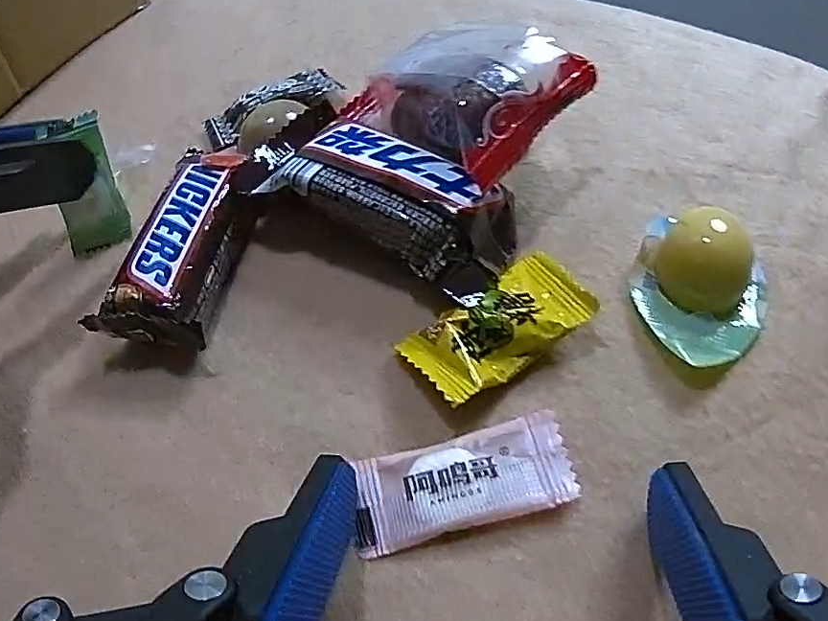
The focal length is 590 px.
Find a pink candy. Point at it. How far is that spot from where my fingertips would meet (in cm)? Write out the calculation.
Where the fingertips would meet: at (502, 483), depth ≈ 12.9 cm
Pink candy: at (464, 486), depth ≈ 12.2 cm
Forward = object depth - fingertip depth = 12.2 - 12.9 = -0.7 cm
Right of the fingertips ≈ -0.8 cm
Down from the fingertips ≈ -0.1 cm
Total distance = sqrt(forward^2 + right^2 + down^2) = sqrt((-0.7)^2 + (-0.8)^2 + (-0.1)^2) = 1.1 cm
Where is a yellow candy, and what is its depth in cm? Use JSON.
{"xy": [497, 328], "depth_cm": 13.8}
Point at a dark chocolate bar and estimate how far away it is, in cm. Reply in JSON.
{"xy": [396, 185], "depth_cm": 14.6}
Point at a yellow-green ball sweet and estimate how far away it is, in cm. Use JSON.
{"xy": [702, 261], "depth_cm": 14.3}
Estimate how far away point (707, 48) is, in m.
0.225
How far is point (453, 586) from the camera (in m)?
0.115
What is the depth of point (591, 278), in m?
0.158
